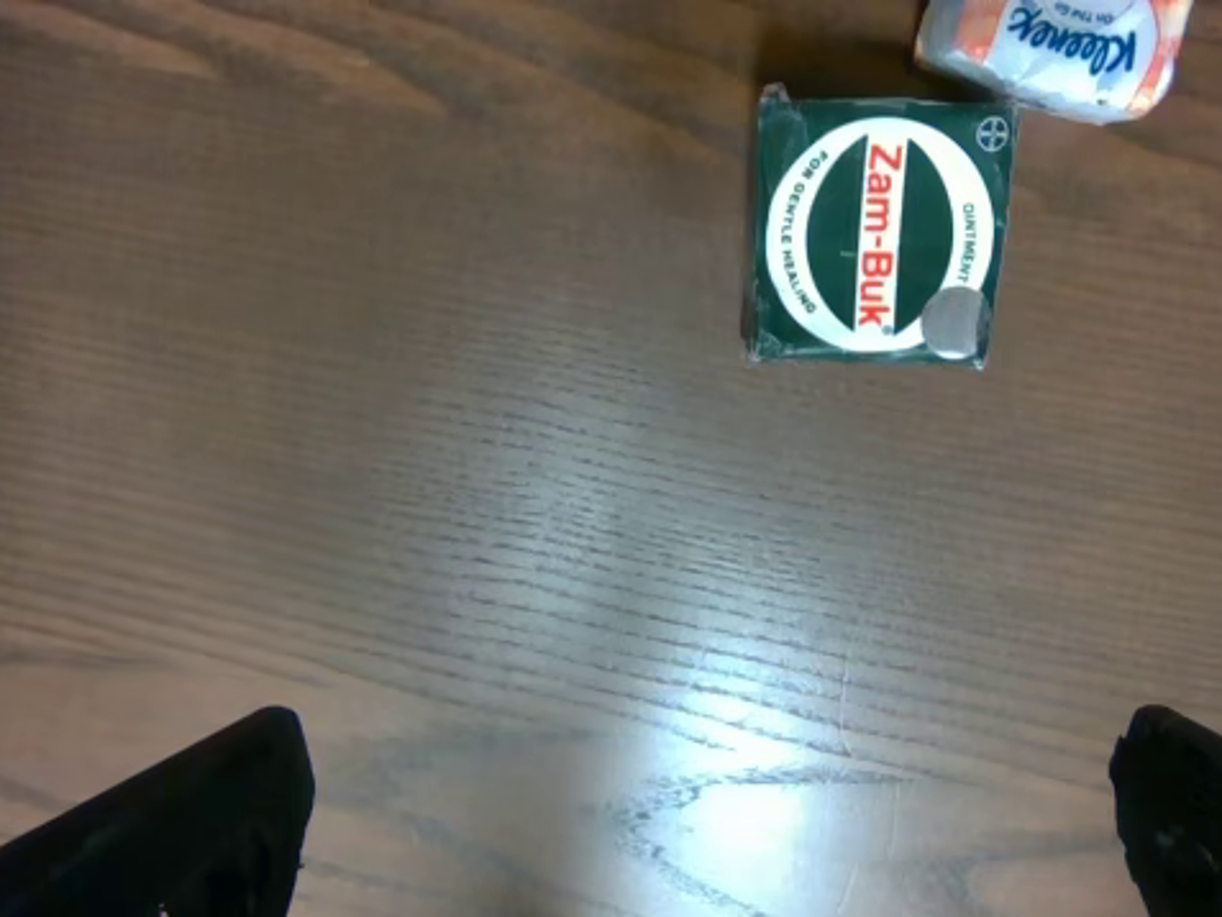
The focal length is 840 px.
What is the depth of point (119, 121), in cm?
22.2
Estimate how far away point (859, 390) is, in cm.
23.6
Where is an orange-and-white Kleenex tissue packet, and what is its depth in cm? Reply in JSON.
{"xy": [1074, 55], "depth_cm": 18.5}
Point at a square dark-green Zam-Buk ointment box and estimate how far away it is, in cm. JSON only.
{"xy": [882, 195], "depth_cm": 19.9}
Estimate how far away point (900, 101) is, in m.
0.193
